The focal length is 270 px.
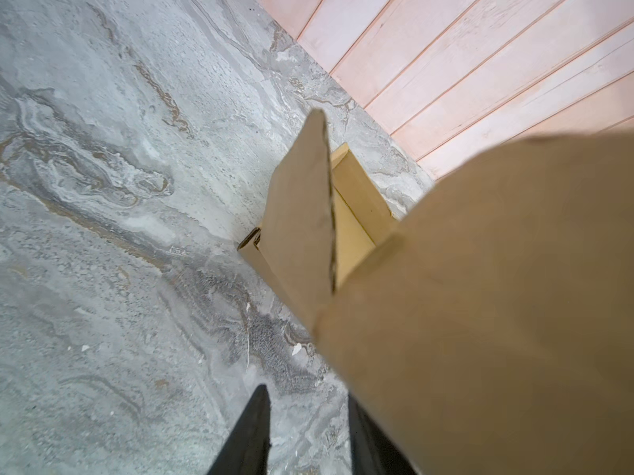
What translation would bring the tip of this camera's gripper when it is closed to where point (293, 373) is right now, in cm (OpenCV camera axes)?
(-1.9, 6.4, 15.0)

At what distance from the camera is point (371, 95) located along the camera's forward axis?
17.34 inches

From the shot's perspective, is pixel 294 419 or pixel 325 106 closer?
pixel 294 419

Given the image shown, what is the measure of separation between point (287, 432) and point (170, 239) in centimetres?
18.1

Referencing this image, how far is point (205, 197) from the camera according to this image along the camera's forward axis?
237 millimetres

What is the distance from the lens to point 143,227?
0.200m

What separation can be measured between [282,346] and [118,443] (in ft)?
0.420

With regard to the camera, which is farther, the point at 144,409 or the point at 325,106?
the point at 325,106

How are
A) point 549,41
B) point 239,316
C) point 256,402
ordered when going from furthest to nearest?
1. point 549,41
2. point 239,316
3. point 256,402

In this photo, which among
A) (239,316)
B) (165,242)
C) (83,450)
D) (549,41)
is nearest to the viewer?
(83,450)

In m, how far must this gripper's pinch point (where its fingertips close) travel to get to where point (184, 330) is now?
0.143

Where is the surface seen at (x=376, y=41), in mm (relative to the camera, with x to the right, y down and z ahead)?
(82, -255, 382)

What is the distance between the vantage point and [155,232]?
20.4 cm

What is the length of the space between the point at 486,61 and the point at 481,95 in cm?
4.5

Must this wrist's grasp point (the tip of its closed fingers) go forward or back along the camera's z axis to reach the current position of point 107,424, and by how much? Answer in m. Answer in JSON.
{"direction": "forward", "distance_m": 0.064}

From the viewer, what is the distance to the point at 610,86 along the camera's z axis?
1.258 feet

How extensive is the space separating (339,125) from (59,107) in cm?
30.8

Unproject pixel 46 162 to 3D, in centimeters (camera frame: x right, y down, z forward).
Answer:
(-18.3, -4.7, 17.5)

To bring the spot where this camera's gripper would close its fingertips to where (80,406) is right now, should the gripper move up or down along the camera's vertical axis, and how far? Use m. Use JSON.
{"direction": "down", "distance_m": 0.041}

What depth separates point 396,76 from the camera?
41.2 centimetres

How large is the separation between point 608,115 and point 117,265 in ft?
2.103

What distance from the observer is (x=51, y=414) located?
0.144 metres

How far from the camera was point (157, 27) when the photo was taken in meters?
0.256

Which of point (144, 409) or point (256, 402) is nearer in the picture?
point (256, 402)

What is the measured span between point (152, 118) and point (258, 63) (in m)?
0.157

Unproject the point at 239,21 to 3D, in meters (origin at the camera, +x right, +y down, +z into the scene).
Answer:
(-0.095, -0.244, 0.327)

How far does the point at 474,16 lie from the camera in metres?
0.346
